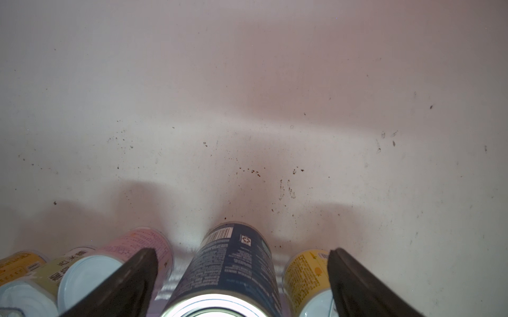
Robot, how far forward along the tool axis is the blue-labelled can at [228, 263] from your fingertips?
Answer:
Approximately 2.1 centimeters.
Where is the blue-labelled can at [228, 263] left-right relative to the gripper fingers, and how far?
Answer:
For the blue-labelled can at [228, 263]: 1.3 centimeters left.
